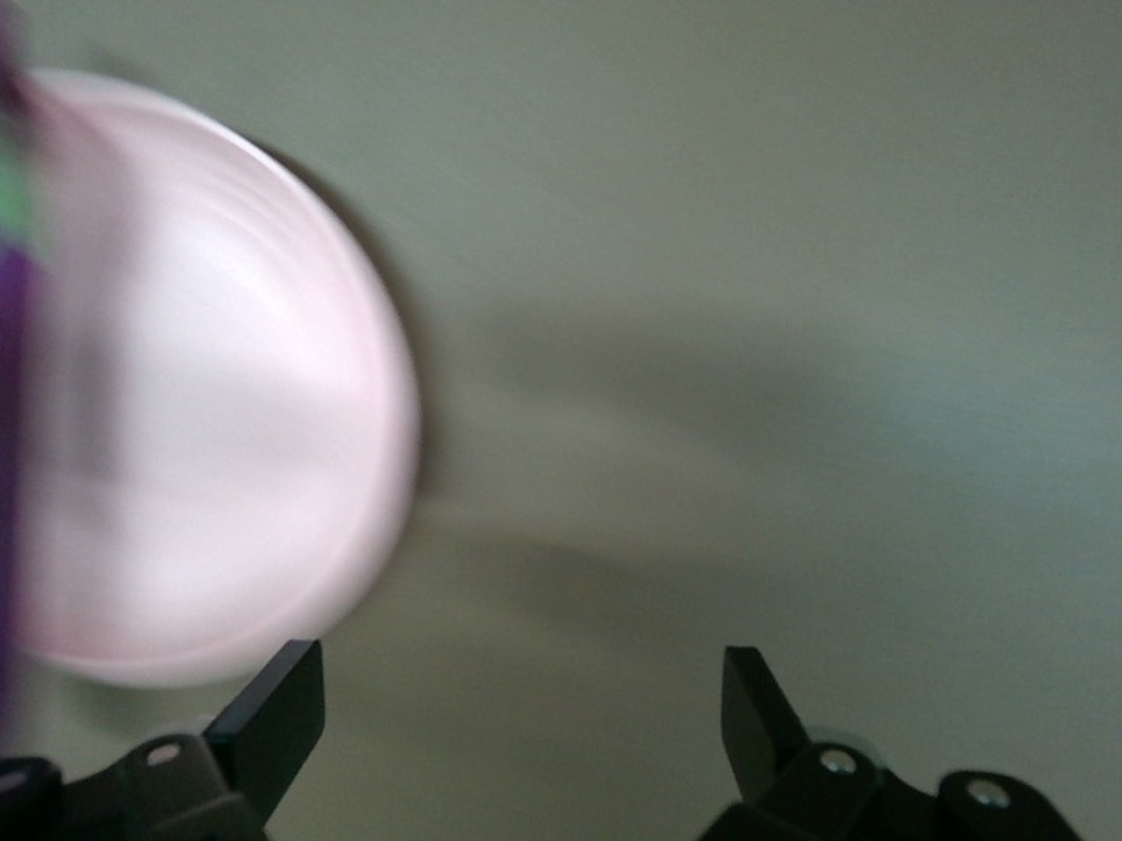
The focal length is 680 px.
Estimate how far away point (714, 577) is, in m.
0.26
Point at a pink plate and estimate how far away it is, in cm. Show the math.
Pixel: (223, 424)
Opposite edges: (30, 377), (413, 385)
Apparent span = √((413 − 30)² + (385 − 377)²) = 383 px
Physical span ≈ 13.1 cm
Distance from the camera = focal length × physical span ÷ apparent span = 680 × 13.1 ÷ 383 = 23.3 cm
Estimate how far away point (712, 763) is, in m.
0.28
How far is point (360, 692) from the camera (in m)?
0.27
